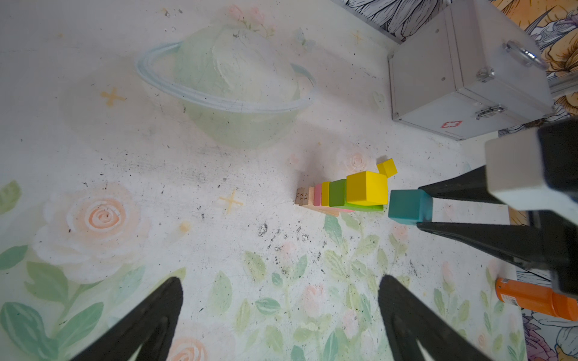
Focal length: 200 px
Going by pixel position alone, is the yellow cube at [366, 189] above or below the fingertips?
above
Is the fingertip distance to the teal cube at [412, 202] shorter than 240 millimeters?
yes
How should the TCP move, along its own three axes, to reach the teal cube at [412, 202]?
right 133 millimeters, down 27 millimeters, forward 106 millimeters
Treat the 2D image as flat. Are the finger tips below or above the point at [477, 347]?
above
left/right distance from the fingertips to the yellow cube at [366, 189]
right 88 millimeters
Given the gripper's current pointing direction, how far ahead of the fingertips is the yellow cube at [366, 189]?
114 millimeters
